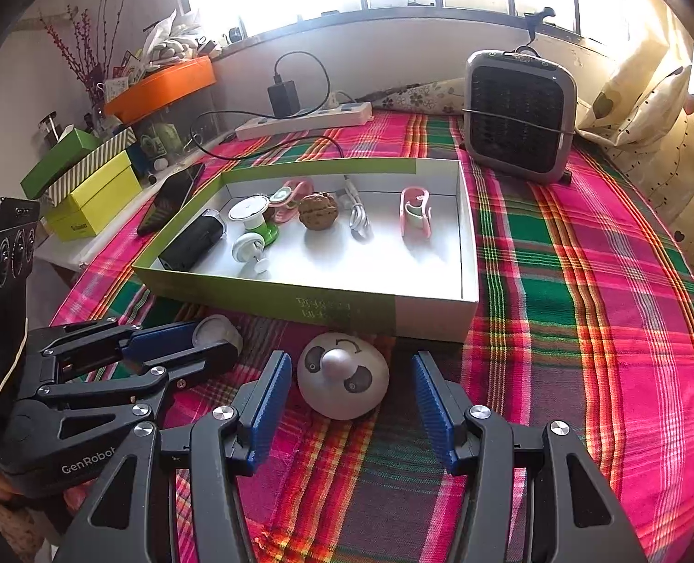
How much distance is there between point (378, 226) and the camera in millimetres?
211

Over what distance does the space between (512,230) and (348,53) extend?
480 millimetres

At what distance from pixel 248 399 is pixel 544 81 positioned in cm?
30.7

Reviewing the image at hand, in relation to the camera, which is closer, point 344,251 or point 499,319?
point 499,319

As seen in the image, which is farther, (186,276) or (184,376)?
(186,276)

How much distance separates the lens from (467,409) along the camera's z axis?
7.6cm

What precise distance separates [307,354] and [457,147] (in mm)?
314

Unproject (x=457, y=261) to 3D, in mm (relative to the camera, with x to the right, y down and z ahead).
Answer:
(72, -13, 175)

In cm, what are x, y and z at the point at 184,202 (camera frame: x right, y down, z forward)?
(-20.2, -9.9, 30.2)

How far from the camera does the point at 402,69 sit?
0.42 m

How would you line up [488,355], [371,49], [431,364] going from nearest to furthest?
1. [431,364]
2. [488,355]
3. [371,49]

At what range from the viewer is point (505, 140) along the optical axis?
0.728 feet

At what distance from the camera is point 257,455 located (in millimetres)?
67

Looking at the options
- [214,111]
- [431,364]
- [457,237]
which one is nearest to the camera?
[431,364]

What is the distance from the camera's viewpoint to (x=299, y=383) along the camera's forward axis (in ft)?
0.42

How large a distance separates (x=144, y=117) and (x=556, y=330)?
27.79 inches

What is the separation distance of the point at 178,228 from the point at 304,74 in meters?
0.46

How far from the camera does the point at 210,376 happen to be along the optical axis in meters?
0.13

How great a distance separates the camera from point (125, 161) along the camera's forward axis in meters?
0.38

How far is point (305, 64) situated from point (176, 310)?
1.775ft

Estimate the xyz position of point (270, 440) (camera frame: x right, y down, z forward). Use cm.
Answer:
(-2.6, 5.3, 8.1)

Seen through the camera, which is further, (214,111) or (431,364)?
(214,111)

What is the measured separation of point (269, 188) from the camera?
26.6 centimetres
